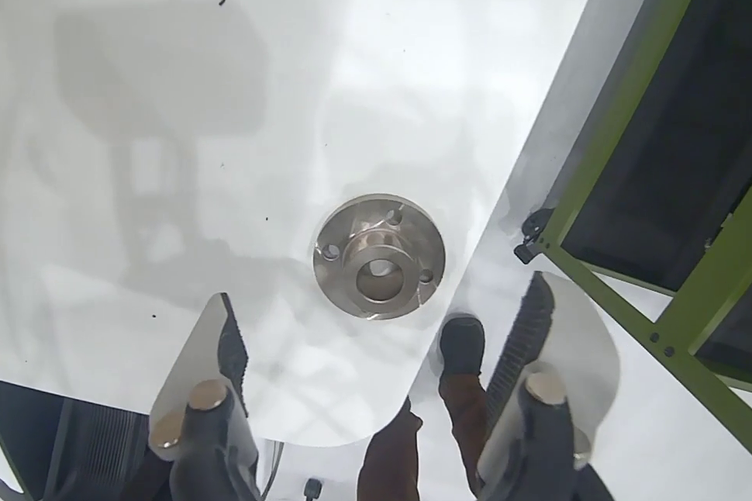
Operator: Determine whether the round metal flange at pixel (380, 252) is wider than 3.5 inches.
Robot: No.
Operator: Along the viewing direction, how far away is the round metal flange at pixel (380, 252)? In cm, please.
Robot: 14.0 centimeters or so.
